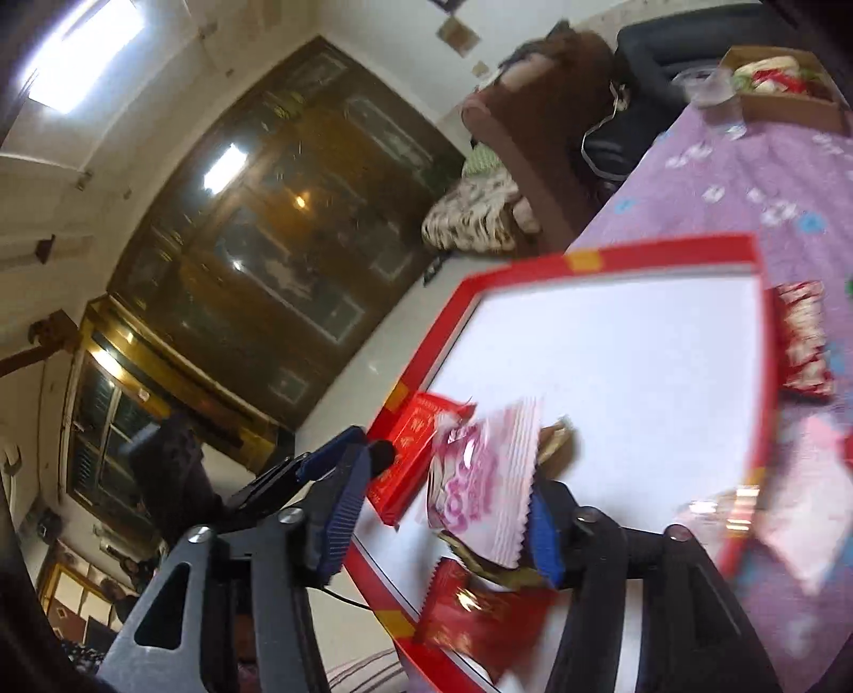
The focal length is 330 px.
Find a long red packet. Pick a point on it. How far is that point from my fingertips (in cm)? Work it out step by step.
Where the fingertips would meet: at (438, 457), depth ≈ 12.9 cm
Long red packet: at (392, 492), depth ≈ 21.5 cm
Forward = object depth − fingertip depth = 21.5 − 12.9 = 8.6 cm
Right of the fingertips ≈ -3.1 cm
Down from the fingertips ≈ 5.0 cm
Straight-line distance = √(forward² + right² + down²) = √(8.6² + (-3.1)² + 5.0²) = 10.4 cm
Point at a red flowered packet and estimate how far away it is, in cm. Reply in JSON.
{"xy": [490, 626], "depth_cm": 10.9}
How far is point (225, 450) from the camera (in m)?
2.463
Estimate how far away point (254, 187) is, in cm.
224.5
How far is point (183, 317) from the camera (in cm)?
235.1
